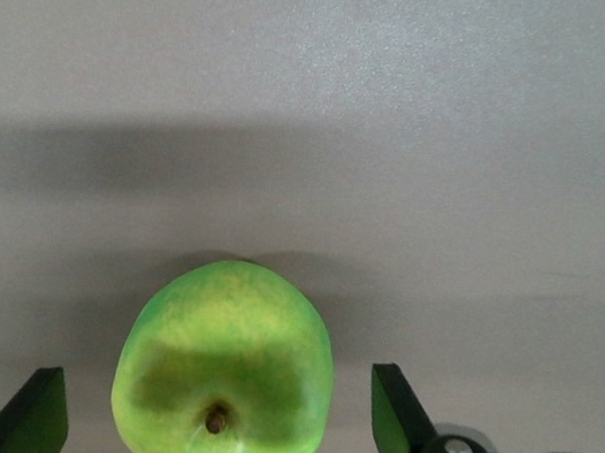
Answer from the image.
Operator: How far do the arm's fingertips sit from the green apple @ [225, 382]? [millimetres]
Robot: 3 millimetres.
